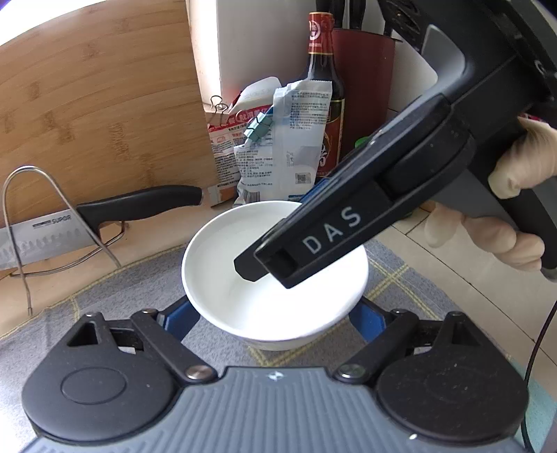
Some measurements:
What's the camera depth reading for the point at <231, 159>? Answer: 12.4in
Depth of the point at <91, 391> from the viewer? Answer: 1.6in
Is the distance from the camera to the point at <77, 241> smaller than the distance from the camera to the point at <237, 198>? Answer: yes
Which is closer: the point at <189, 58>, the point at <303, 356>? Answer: the point at <303, 356>
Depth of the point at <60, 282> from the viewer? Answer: 8.9in
